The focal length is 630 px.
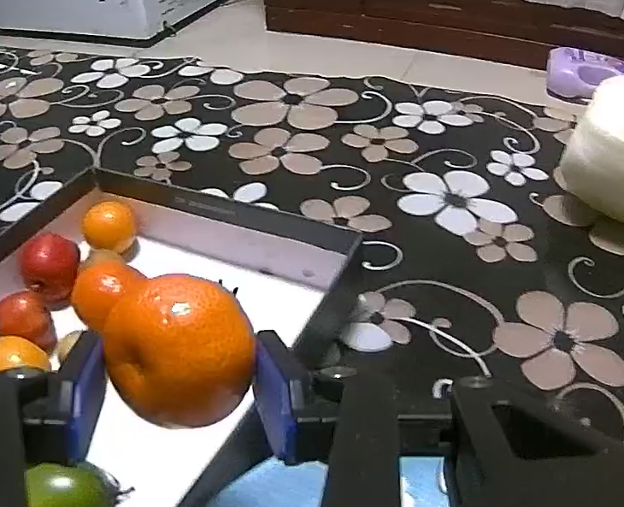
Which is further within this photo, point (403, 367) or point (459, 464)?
point (403, 367)

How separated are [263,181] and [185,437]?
20.8cm

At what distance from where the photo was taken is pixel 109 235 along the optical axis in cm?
34.1

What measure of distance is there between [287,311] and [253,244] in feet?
0.137

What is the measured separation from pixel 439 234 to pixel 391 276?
1.94 inches

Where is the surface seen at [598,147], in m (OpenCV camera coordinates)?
(0.171, -0.057, 0.343)

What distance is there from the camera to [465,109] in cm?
49.7

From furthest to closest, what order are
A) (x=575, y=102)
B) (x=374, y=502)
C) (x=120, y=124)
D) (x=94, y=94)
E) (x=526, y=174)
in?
(x=575, y=102) → (x=94, y=94) → (x=120, y=124) → (x=526, y=174) → (x=374, y=502)

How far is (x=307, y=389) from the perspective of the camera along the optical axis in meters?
0.108

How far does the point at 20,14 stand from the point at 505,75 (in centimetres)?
161.9

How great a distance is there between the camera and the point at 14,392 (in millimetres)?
87

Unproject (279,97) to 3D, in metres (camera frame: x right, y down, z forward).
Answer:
(-0.026, -0.130, 0.522)

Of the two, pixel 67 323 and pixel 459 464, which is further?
pixel 67 323

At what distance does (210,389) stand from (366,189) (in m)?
0.299

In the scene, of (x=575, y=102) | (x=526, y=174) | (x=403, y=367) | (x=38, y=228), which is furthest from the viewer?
(x=575, y=102)

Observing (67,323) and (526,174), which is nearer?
(67,323)

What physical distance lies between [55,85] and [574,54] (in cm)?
139.8

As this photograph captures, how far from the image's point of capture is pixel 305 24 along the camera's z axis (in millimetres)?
1876

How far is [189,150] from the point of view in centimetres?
45.7

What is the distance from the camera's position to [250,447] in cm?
22.9

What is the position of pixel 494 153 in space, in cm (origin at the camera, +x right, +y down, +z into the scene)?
(13.5, -6.9, 44.7)

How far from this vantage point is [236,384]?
0.435ft

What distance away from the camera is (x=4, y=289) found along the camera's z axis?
31.6cm
